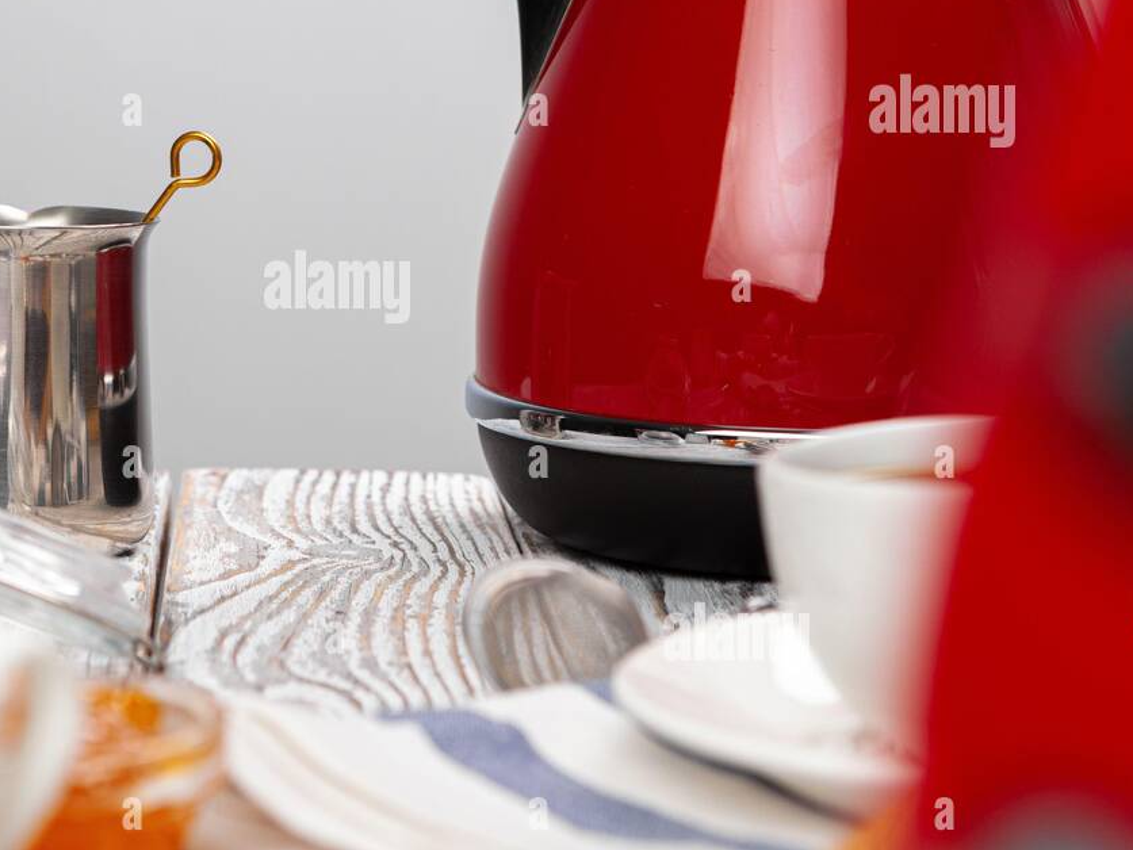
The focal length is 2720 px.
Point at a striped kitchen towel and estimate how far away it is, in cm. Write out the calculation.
Location: (489, 796)
Endpoints: (230, 785), (842, 827)
Size in the image = √((842 - 230)² + (827 - 785)²) = 613 px
Physical size ≈ 13.6 cm
Distance = focal length × physical size / size in the image = 2720 × 13.6 / 613 = 60.3 cm
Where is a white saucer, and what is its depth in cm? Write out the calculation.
Location: (760, 709)
Endpoints: (636, 650), (907, 783)
Size in the image = √((907 - 636)² + (783 - 650)²) = 302 px
Physical size ≈ 7.0 cm
Distance = focal length × physical size / size in the image = 2720 × 7.0 / 302 = 63.0 cm
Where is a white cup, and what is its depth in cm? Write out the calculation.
Location: (871, 551)
Endpoints: (871, 723), (875, 424)
Size in the image = √((875 - 871)² + (723 - 424)²) = 299 px
Physical size ≈ 6.6 cm
Distance = focal length × physical size / size in the image = 2720 × 6.6 / 299 = 60.0 cm
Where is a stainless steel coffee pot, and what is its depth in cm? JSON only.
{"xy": [0, 343], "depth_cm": 93.2}
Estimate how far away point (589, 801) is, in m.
0.603
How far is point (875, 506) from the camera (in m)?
0.595
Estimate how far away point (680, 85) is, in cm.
89.2
